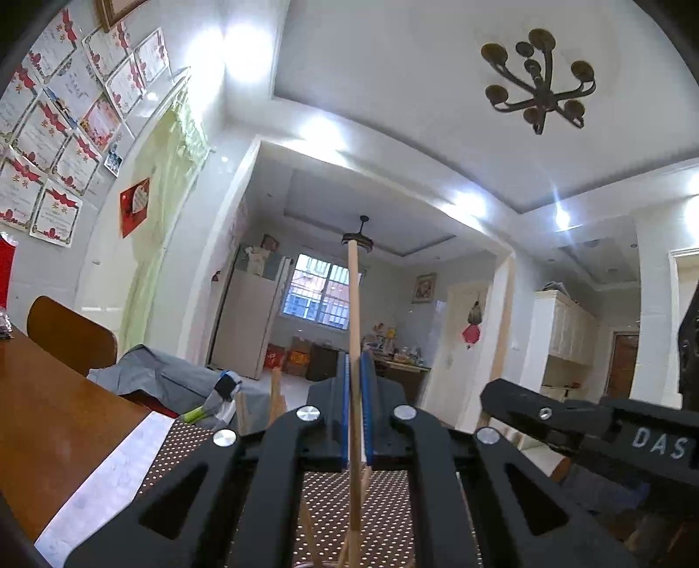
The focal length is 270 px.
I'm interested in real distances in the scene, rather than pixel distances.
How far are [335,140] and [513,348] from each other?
303.4 centimetres

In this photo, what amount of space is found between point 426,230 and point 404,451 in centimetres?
402.8

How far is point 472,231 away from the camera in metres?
2.81

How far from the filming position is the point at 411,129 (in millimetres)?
1879

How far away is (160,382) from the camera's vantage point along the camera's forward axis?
491mm

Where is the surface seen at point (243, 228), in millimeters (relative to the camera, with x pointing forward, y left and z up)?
(3346, 1451, 858)

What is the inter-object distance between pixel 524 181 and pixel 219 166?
2.74m

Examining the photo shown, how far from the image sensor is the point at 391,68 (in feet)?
4.28

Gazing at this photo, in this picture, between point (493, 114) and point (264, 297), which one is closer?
point (493, 114)

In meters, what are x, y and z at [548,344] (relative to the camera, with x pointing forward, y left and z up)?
(2.621, -2.416, -0.646)

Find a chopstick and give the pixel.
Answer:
(353,306)

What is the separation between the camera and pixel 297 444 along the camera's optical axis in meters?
0.06

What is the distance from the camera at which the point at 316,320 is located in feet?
16.24

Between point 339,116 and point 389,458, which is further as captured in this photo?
point 339,116

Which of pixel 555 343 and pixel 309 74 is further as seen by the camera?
pixel 555 343

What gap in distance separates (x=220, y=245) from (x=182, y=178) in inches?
28.89

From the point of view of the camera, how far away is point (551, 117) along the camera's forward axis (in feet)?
3.80

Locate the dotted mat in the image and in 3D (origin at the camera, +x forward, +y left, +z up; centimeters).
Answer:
(385,503), at (34.7, -5.6, -35.5)

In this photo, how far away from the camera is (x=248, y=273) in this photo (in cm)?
343.0
